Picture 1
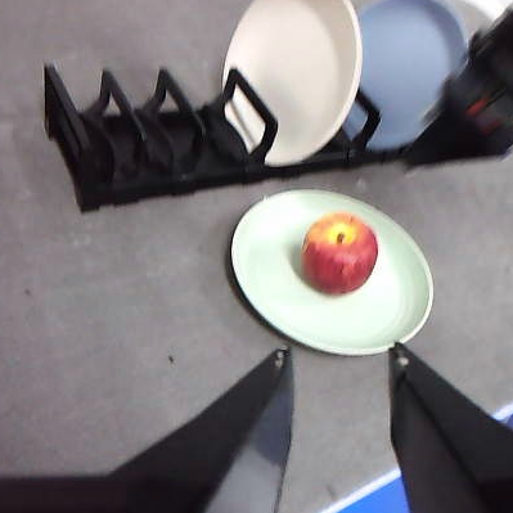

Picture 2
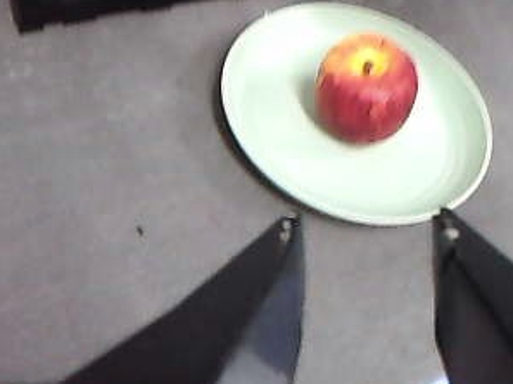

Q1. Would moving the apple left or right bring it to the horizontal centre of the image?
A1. left

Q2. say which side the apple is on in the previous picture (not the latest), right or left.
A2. right

